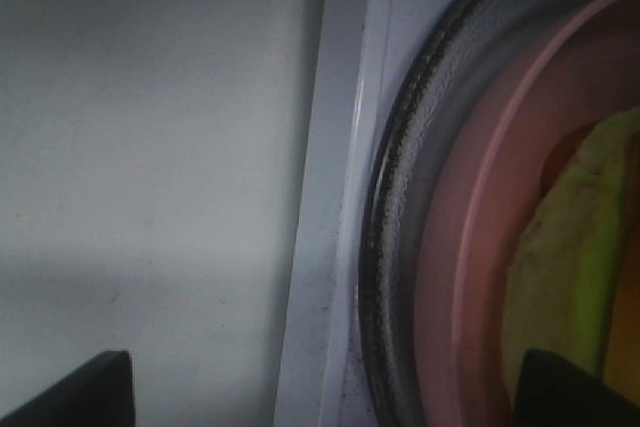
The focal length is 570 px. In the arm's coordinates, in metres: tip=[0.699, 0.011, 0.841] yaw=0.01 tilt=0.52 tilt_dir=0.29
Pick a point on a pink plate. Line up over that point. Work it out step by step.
Pink plate: at (620, 55)
Spot straight below the gripper: (190, 278)
Gap right in the picture ~ 0.134 m
Gap up in the picture ~ 0.078 m
Picture right, in the arm's axes = (cos(yaw), sin(yaw)) = (cos(0.01), sin(0.01)) = (1.000, 0.010)
Picture up, in the arm's axes = (-sin(yaw), cos(yaw)) = (-0.010, 1.000)
Move = gap right * picture right + gap up * picture up = 0.134 * (1.000, 0.010) + 0.078 * (-0.010, 1.000) = (0.133, 0.079) m
Target = tip + move = (0.699, 0.011) + (0.133, 0.079) = (0.832, 0.090) m
Distance to move = sqrt(0.133**2 + 0.079**2) = 0.155 m
Lined up to begin with (within 0.02 m)? 0.155 >= 0.02, so no
